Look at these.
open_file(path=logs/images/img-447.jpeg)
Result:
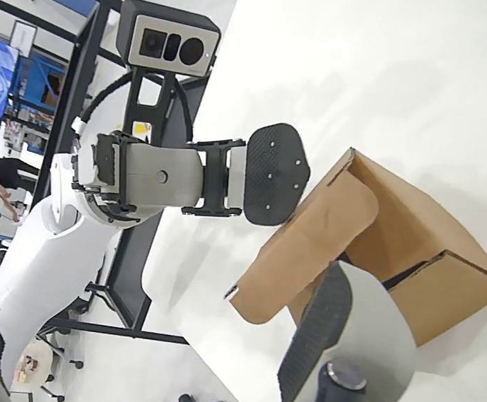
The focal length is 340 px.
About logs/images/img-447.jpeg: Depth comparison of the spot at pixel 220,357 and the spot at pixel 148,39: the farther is the spot at pixel 220,357.
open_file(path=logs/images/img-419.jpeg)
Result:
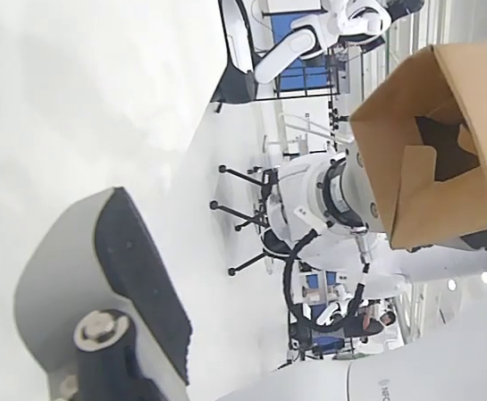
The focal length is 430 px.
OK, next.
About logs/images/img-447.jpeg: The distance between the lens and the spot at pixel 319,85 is 37.1 centimetres.
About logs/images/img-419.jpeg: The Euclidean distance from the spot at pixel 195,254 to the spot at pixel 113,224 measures 251.4 centimetres.
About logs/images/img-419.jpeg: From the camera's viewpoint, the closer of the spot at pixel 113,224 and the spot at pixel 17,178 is the spot at pixel 113,224.
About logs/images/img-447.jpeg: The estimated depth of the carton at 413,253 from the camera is 17.4 centimetres.
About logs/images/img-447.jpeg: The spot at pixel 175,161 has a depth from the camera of 22.8 centimetres.
